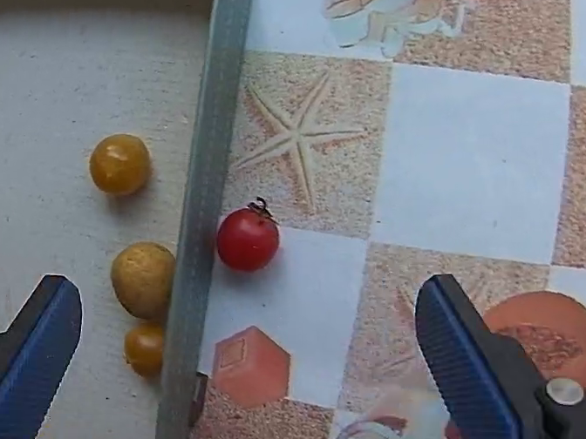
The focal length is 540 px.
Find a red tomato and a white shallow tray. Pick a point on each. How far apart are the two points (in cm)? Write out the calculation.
Red tomato: at (249, 238), depth ≈ 17.7 cm
White shallow tray: at (213, 107), depth ≈ 17.8 cm
Difference across the image ≈ 4.5 cm
Depth difference = 17.8 - 17.7 = 0.1 cm
Total distance = √(difference across the image² + depth difference²) = √(4.5² + 0.1²) = 4.5 cm
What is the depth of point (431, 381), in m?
0.17
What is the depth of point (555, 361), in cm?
15.4
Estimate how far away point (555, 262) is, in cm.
16.0
